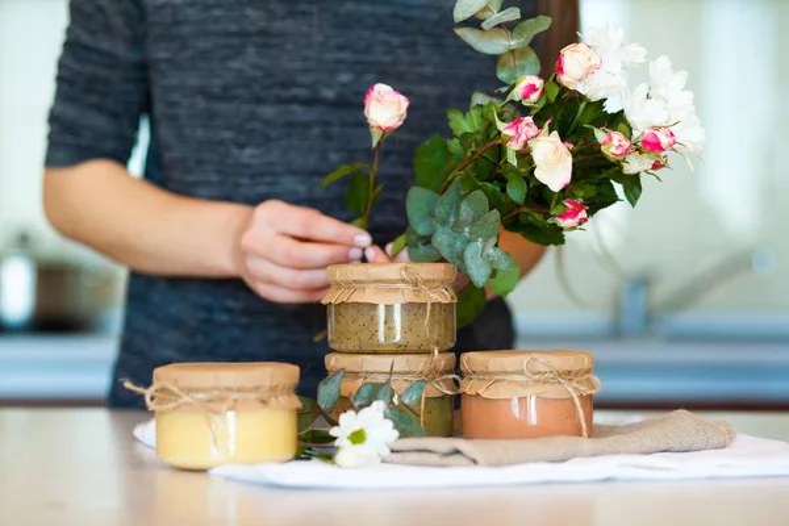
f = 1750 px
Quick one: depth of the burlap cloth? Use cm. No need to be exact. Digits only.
105
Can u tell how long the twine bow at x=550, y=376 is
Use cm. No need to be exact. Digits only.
9
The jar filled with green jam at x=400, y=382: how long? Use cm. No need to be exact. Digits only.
8
